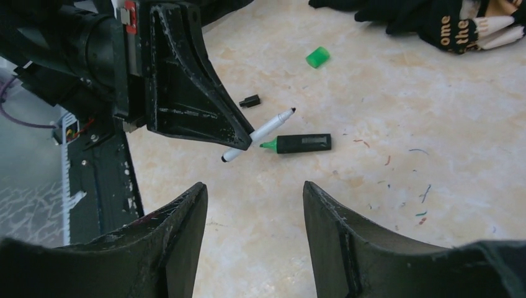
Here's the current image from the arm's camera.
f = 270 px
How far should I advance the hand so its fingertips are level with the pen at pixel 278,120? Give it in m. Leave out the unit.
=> 0.077
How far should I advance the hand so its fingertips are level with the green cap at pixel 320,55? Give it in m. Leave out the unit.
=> 0.315
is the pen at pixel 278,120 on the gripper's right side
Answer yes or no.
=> yes
